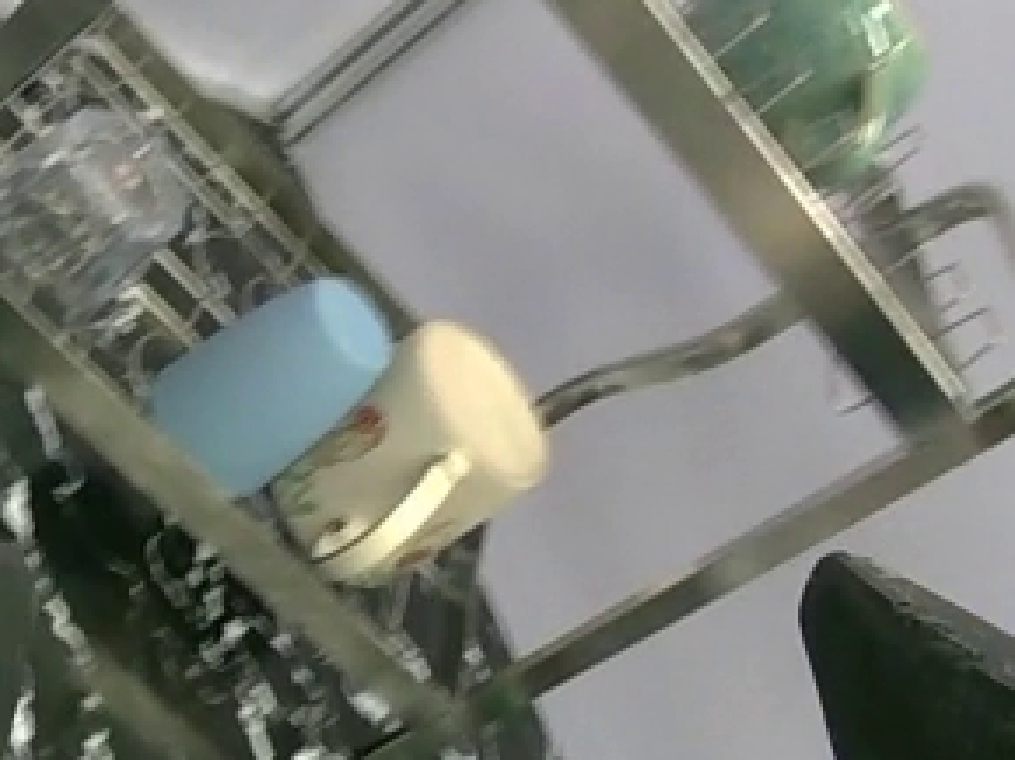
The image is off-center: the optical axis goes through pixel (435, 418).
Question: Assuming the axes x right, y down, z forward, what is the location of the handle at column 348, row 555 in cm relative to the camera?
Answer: -4.3, 6.6, 66.6

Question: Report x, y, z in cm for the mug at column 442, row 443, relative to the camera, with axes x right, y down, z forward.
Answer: 0.3, 1.1, 66.8

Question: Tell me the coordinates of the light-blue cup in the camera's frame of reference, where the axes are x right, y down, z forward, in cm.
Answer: -7.7, -1.8, 64.1

